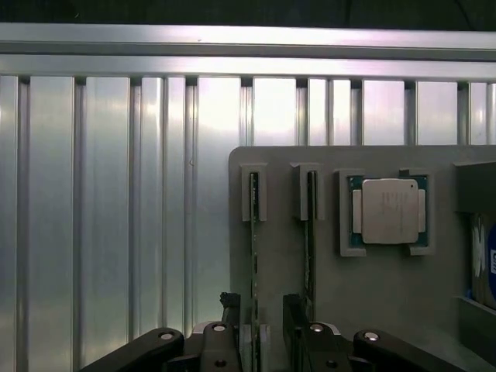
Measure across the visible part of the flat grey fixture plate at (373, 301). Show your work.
Physical span ≈ 16.9 cm
Opposite edges: (231, 258), (470, 257)
Span in pixels = √((470 − 231)² + (258 − 257)²) = 239 px
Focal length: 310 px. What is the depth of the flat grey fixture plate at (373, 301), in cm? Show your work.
Depth = focal length × physical span ÷ span in pixels = 310 × 16.9 ÷ 239 = 21.9 cm
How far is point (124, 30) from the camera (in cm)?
21.7
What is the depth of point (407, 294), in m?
0.213
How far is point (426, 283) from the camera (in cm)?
21.3
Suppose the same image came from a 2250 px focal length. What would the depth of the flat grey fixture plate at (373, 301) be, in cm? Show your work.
Depth = focal length × physical span ÷ span in pixels = 2250 × 16.9 ÷ 239 = 159.1 cm
